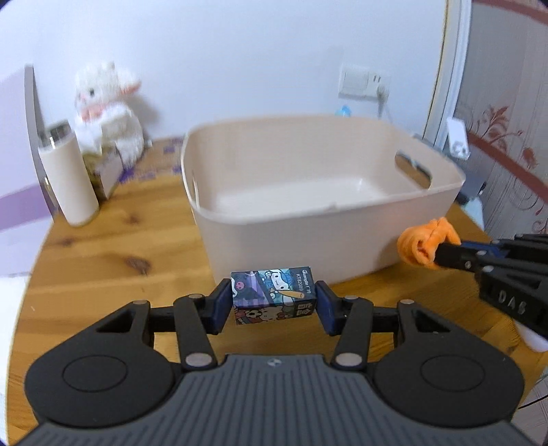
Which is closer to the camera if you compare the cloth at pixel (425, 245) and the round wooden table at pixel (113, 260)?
the cloth
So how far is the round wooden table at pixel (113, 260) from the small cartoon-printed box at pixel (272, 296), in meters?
0.243 meters
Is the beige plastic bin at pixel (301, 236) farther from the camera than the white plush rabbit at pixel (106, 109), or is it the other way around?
the white plush rabbit
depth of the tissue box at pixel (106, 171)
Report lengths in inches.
14.2 inches
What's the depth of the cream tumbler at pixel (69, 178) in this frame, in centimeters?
27.1 centimeters
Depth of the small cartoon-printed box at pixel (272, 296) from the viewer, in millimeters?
136 millimeters
